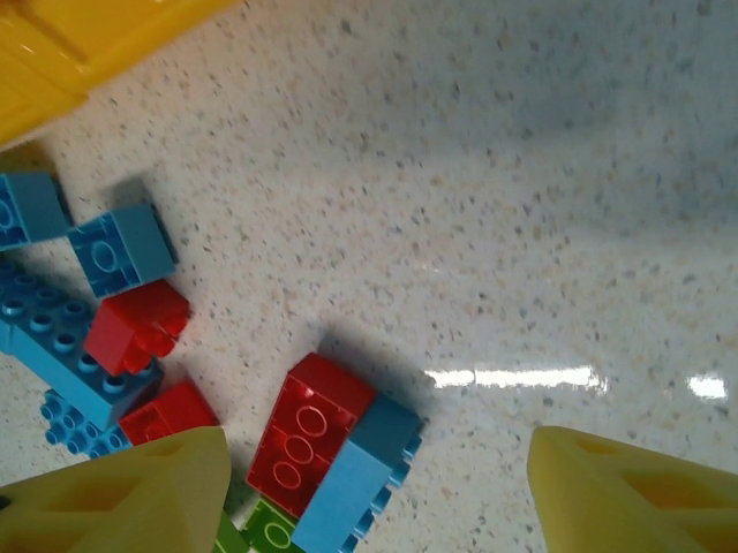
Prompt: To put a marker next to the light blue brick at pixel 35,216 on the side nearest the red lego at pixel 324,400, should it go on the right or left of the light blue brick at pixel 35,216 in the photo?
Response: right

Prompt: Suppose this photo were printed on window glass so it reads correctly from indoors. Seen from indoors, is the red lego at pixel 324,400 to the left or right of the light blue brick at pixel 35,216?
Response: right

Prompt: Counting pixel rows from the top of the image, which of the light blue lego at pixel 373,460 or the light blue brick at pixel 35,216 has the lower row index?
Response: the light blue brick

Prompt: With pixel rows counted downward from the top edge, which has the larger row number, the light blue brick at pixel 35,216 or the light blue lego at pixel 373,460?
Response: the light blue lego

